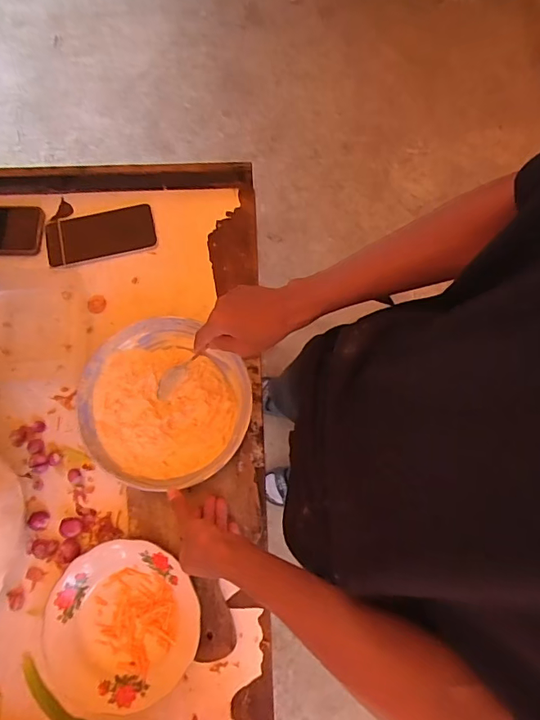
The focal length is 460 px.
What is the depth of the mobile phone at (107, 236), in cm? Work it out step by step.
Edges: (45, 245), (154, 226)
Real size across the view ≈ 16.8 cm
Apparent size = sqrt((154 - 45)^2 + (245 - 226)^2) = 111 px
Depth = focal length * real size / apparent size = 460 * 16.8 / 111 = 69.6 cm
